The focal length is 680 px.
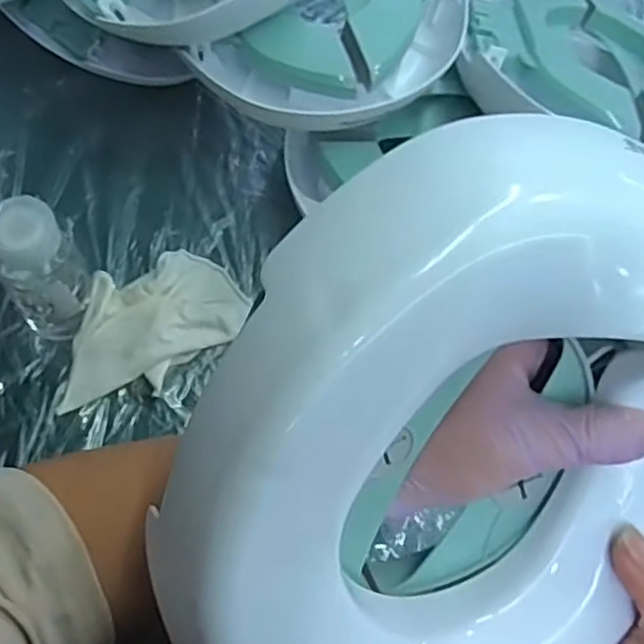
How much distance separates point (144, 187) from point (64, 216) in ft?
0.250

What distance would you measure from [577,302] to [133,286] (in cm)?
40.5

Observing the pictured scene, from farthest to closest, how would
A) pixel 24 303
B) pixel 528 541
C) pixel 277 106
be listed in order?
pixel 277 106 > pixel 24 303 > pixel 528 541

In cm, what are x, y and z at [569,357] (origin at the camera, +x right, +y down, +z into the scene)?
(10.1, 1.5, 29.1)

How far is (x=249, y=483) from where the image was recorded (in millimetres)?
222

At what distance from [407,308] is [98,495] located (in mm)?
191

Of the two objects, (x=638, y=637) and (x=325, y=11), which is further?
(x=325, y=11)

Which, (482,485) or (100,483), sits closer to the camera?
(482,485)

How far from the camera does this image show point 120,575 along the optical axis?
313 millimetres

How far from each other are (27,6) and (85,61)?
0.065 m

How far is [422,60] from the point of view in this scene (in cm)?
55.7

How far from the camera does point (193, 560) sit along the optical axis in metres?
0.240

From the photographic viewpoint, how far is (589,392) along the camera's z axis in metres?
0.298

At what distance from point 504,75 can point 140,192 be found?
0.322m

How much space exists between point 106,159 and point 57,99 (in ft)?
0.287

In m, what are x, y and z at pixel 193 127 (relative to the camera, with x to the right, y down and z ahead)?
(-0.123, -0.186, 0.635)

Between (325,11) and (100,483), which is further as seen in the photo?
(325,11)

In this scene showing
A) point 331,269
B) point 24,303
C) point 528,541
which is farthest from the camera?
point 24,303

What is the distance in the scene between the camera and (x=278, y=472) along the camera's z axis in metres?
0.222

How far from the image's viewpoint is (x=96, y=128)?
24.55 inches

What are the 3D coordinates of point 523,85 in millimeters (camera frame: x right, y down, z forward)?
(158, -187, 548)

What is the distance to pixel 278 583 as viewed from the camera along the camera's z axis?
0.815 ft

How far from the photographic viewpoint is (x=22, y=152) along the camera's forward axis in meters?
0.604
